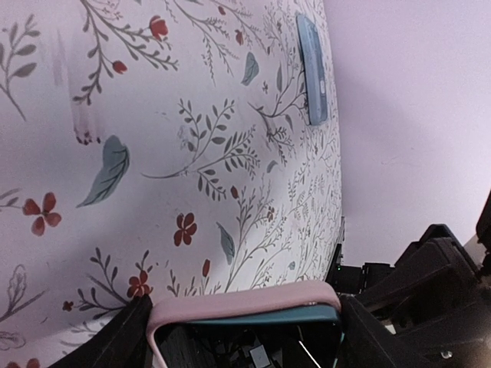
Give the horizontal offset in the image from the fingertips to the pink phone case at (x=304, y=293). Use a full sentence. The TCP must translate sideways to align with the pink phone case at (x=304, y=293), by 2.1 cm to the right.
